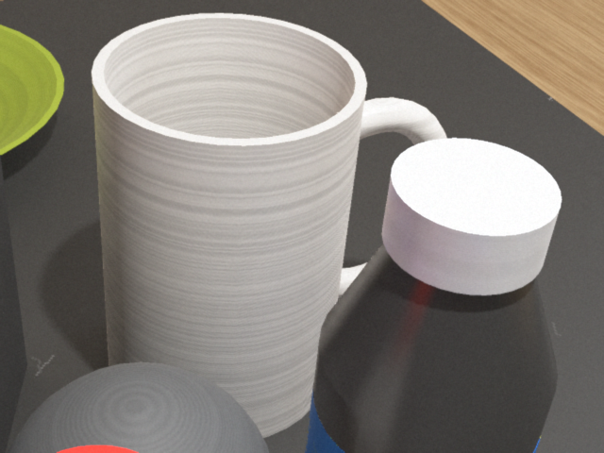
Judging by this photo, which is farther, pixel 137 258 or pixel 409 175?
pixel 137 258

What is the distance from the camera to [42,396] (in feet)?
0.987

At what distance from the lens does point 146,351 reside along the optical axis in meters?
0.276

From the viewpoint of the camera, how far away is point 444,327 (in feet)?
0.560

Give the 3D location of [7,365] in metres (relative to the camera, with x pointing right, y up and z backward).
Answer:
(-0.086, -0.040, -0.281)

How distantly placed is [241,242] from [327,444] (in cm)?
6.8

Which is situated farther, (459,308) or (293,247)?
(293,247)

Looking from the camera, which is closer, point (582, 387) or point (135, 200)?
point (135, 200)

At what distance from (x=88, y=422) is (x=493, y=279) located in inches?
3.84

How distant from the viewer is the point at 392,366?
0.176 meters

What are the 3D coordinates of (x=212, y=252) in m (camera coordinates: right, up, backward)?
(-0.023, -0.007, -0.247)

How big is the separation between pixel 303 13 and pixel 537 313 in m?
0.388

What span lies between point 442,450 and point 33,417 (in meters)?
0.100

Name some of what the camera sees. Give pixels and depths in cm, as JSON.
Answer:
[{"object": "bottle", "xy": [444, 313], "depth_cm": 17.0}]

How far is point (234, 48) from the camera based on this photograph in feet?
0.946

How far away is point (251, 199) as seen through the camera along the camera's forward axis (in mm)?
238

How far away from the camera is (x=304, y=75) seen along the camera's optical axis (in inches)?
11.26

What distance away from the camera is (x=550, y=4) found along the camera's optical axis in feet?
7.876
